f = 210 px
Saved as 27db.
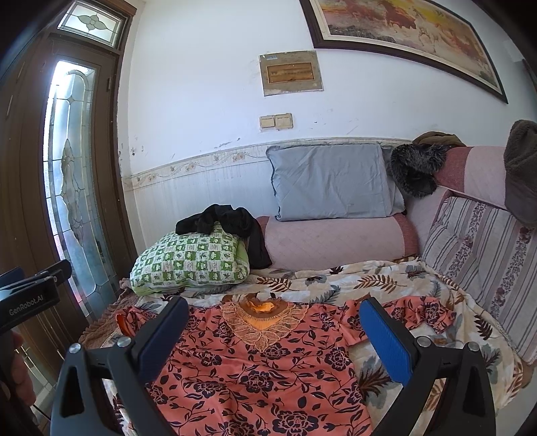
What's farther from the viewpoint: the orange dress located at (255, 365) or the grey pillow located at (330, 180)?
The grey pillow, it's more distant.
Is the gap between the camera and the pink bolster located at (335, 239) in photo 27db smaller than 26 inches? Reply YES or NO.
NO
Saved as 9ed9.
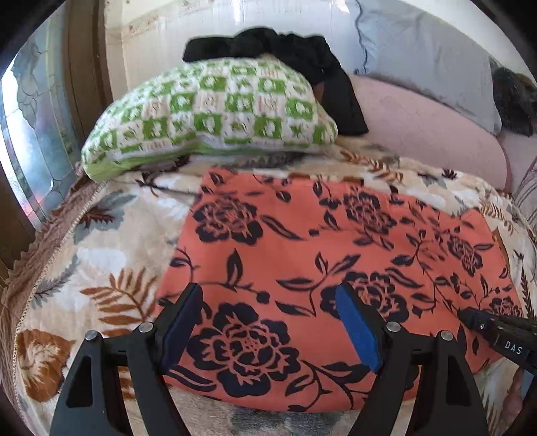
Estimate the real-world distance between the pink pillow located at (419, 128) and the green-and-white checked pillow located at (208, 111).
They're about 18.8 inches apart.
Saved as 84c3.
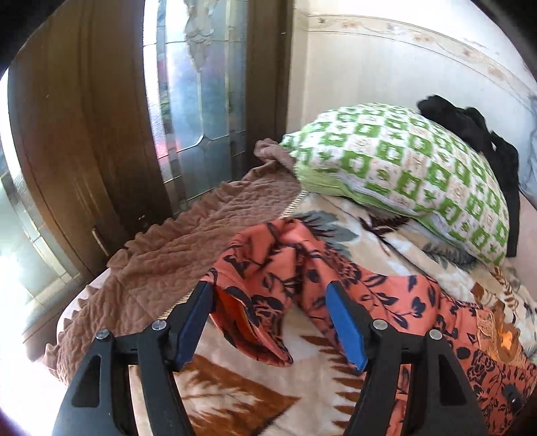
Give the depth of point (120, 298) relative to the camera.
That's 7.8 inches.
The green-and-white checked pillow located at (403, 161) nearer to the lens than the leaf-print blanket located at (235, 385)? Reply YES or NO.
NO
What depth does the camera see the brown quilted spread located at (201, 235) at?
That's 11.5 inches.
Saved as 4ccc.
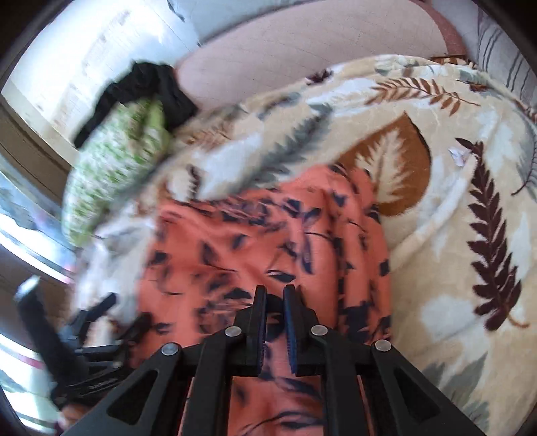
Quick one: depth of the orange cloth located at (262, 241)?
Estimated at 6.5 inches.
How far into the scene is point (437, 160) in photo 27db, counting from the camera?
About 27.4 inches from the camera.
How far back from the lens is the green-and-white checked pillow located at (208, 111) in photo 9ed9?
Its depth is about 10.7 inches.
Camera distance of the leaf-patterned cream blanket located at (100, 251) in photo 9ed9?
I'd estimate 8.6 inches.
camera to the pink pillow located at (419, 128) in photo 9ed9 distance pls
That's 14.0 inches.
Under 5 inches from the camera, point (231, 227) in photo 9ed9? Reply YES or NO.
NO
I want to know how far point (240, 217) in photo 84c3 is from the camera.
13.0 inches.
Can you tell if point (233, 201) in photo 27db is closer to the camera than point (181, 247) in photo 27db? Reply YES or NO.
NO
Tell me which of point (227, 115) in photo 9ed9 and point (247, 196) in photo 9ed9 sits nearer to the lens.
Point (247, 196) in photo 9ed9 is nearer.
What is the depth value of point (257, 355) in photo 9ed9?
Close to 4.7 inches.
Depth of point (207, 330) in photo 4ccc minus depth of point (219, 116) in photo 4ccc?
Approximately -9.9 inches.
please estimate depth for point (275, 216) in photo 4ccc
Approximately 6.7 inches.
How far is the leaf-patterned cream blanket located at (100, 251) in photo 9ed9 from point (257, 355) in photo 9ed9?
Around 10.0 inches.
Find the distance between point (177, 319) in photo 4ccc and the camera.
Depth: 5.9 inches.
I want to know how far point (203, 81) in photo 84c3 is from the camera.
19.9 inches.
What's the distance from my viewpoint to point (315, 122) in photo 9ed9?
Roughly 11.5 inches from the viewpoint.
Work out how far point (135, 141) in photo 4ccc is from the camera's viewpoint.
About 13.4 inches from the camera.
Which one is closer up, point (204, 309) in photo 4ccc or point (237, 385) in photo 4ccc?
Pretty sure it's point (237, 385) in photo 4ccc.
